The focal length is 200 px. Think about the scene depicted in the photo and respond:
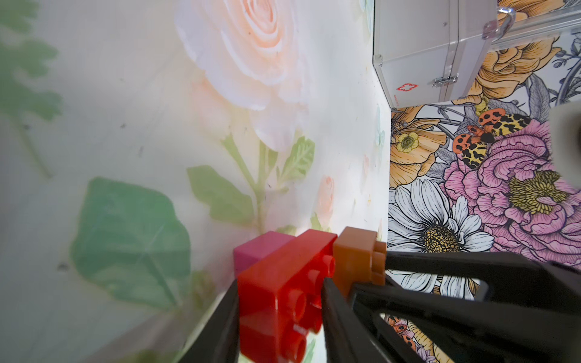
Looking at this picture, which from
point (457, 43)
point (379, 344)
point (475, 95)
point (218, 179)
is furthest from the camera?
point (475, 95)

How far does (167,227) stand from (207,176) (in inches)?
0.97

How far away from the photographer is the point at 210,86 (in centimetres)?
9.1

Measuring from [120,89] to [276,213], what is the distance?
98 mm

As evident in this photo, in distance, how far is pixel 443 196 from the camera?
567 millimetres

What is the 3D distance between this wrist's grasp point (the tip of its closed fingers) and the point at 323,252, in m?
0.026

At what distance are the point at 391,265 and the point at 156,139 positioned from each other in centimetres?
13.9

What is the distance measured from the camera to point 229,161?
0.101 meters

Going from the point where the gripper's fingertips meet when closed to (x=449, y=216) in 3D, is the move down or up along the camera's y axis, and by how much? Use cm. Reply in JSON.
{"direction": "down", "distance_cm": 5.3}

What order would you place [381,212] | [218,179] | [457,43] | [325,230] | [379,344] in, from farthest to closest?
[381,212], [457,43], [325,230], [218,179], [379,344]

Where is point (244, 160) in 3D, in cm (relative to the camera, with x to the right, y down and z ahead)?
(-2.1, -0.8, 11.0)

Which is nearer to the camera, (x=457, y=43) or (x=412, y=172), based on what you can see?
(x=457, y=43)

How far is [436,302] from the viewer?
0.084m

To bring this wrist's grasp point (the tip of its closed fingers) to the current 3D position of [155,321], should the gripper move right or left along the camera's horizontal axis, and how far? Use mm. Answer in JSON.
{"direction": "left", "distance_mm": 47}

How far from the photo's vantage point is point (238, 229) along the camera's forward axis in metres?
0.107

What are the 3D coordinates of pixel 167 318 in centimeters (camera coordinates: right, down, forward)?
(-4.4, 5.1, 7.7)

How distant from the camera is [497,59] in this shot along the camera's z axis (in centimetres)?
53.7

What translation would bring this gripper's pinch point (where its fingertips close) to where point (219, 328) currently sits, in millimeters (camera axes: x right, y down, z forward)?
(-21, -4, -30)

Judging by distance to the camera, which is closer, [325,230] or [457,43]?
[325,230]

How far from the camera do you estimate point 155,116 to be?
0.073 m

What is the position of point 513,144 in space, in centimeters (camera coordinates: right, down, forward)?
(56.8, -7.2, 50.3)

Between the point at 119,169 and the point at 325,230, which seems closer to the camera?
the point at 119,169

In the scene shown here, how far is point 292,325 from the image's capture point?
80 mm

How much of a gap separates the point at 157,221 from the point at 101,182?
0.021m

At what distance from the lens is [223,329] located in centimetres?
6.6

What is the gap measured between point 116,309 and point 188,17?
0.103 m

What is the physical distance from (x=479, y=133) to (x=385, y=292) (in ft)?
2.188
